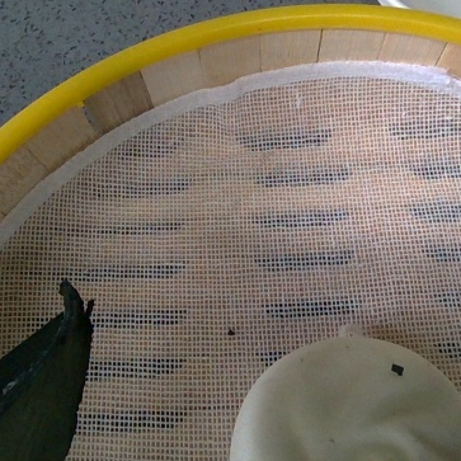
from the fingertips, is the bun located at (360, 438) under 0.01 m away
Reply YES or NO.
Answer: NO.
